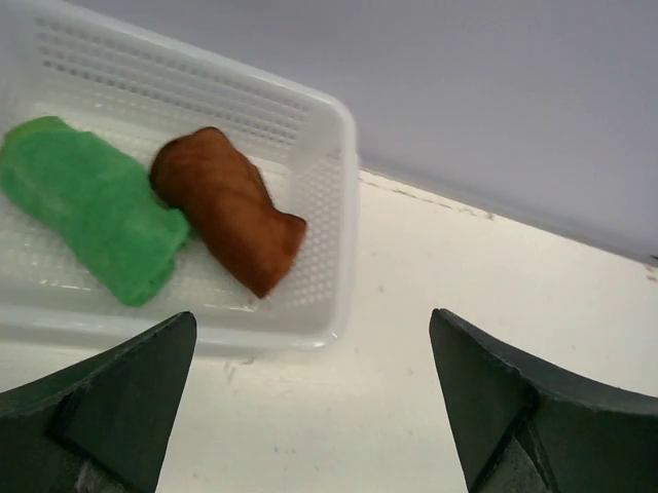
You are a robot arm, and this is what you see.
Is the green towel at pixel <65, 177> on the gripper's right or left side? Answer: Left
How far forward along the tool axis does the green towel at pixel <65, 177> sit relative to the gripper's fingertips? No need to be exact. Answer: 18 centimetres
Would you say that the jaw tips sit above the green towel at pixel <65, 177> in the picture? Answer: No
